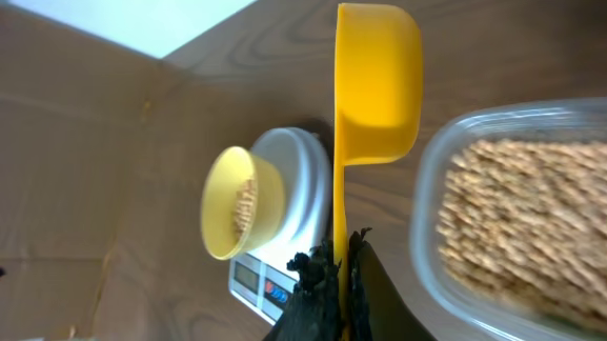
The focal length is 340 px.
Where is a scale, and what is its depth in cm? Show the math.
Pixel: (263, 282)
Opposite edges: (266, 319), (299, 128)
Size in pixels = sqrt((299 - 266)^2 + (319 - 128)^2) = 194 px
True size ≈ 21.8 cm
Distance from the camera = focal length * true size / size in pixels = 340 * 21.8 / 194 = 38.2 cm
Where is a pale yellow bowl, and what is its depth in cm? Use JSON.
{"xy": [239, 166], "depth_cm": 40.4}
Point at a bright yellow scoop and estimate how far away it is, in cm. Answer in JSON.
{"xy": [377, 55], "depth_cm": 11.5}
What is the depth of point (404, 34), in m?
0.119
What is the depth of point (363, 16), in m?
0.120
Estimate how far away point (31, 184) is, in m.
0.841
